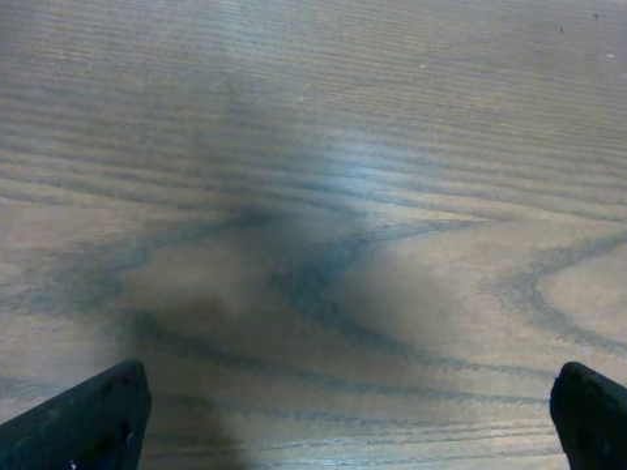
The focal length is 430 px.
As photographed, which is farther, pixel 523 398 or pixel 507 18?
pixel 507 18

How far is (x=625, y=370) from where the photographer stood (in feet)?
0.652

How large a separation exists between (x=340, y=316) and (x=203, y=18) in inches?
6.67

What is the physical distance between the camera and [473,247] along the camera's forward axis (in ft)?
0.681

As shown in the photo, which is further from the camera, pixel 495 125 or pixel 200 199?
pixel 495 125

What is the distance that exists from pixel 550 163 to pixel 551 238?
0.047m

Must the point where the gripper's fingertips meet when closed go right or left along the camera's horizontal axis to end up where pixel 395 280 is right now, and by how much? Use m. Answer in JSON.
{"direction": "right", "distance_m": 0.031}

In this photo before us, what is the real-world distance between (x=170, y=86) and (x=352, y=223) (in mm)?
110

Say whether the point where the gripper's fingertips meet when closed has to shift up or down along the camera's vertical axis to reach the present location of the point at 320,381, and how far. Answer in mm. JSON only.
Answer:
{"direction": "down", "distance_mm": 27}

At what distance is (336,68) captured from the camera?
229mm

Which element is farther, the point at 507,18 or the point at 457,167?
the point at 507,18

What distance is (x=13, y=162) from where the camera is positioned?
0.187 meters

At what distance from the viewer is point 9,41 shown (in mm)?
206

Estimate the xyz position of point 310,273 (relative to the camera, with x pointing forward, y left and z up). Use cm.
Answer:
(19.0, 0.1, -1.7)

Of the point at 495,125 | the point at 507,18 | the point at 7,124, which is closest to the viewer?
the point at 7,124

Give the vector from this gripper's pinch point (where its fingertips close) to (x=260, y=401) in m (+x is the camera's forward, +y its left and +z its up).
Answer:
(0.076, 0.028, -0.032)

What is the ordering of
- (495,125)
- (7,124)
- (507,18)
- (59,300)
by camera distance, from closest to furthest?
(59,300)
(7,124)
(495,125)
(507,18)

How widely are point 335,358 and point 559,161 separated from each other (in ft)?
0.568

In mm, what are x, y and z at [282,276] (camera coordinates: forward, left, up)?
(188, 13, -18)

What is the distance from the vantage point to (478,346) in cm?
19.1

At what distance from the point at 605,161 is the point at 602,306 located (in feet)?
0.300

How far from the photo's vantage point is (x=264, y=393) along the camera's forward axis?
17.2 centimetres

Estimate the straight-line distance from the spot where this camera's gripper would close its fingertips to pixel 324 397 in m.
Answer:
0.086

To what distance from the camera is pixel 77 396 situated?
0.079 meters

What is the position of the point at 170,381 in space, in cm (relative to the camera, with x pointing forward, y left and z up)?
(16.8, 5.5, -5.7)

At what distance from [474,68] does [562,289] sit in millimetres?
137

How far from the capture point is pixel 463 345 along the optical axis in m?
0.190
